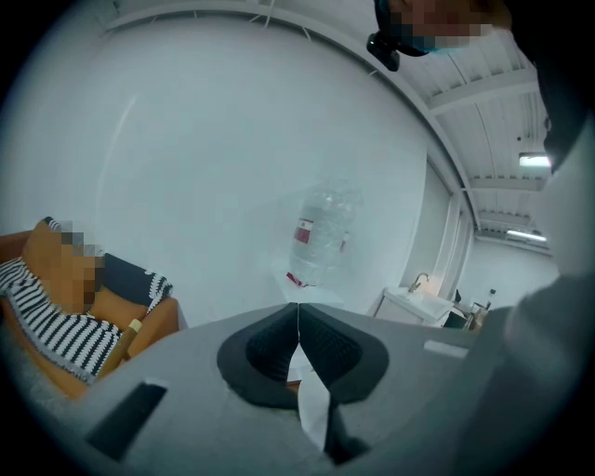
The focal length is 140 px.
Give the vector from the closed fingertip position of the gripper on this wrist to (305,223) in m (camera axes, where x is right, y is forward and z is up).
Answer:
(0.024, 0.491, 0.106)

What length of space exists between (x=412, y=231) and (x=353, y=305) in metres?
0.920

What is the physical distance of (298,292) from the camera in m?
0.592

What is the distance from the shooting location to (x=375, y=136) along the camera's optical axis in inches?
34.06

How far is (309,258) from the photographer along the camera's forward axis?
584mm

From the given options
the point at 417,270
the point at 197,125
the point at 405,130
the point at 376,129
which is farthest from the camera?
the point at 417,270

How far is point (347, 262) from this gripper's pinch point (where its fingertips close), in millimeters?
905

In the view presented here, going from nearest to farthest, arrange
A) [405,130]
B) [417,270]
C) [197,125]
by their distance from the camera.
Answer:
[197,125] → [405,130] → [417,270]

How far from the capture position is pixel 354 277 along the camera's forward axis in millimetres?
988

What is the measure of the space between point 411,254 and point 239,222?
64.22 inches

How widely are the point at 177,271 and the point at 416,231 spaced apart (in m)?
1.997

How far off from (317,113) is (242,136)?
0.489 meters

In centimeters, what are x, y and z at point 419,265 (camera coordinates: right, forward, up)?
(148.7, 138.2, -36.4)

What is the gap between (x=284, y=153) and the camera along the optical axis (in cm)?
70.3

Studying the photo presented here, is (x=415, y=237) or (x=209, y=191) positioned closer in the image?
(x=209, y=191)

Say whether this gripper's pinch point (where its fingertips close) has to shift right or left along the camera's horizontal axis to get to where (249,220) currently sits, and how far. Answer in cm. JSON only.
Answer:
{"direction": "left", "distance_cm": 26.1}

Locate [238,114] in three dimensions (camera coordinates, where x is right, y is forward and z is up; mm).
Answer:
(-325, 592, 662)

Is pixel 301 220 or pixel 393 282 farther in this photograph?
pixel 393 282

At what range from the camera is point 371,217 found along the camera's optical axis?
0.950 m

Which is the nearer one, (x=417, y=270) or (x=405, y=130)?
(x=405, y=130)

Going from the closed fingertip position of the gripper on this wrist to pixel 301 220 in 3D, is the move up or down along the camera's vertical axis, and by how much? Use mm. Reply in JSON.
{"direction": "up", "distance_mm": 121}

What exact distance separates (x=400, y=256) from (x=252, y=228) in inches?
51.28

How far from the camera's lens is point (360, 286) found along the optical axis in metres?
1.026

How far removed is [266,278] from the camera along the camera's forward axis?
78.3 centimetres

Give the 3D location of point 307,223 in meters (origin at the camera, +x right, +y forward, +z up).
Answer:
(0.040, 0.594, 0.052)

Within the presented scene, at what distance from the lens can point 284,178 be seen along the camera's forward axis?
726 mm

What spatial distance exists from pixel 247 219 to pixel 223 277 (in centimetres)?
35.0
